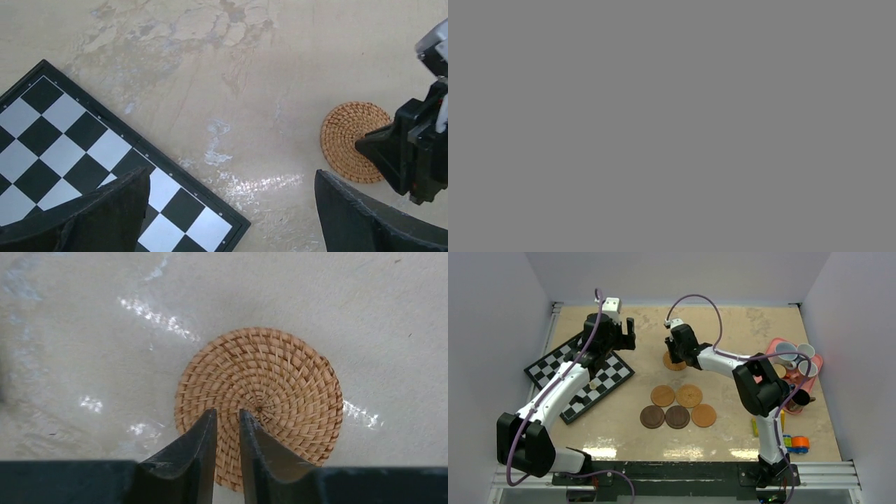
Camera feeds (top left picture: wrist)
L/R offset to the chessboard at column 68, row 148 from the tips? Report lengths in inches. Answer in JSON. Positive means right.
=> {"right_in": -8}
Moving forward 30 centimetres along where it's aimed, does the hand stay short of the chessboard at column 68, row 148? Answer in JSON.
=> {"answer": false}
